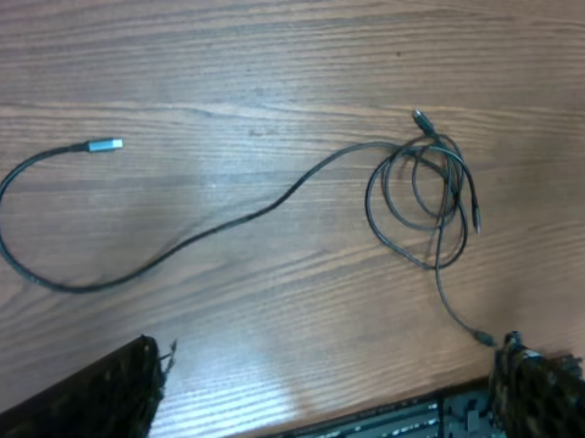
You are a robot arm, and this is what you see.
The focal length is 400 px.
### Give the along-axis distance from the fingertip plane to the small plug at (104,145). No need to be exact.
around 0.29m

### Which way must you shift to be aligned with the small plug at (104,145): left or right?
left

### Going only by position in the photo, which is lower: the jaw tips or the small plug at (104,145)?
the jaw tips

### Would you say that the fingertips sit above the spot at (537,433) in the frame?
yes

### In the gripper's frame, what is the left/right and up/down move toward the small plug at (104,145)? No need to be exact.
left 0.22m, down 0.03m

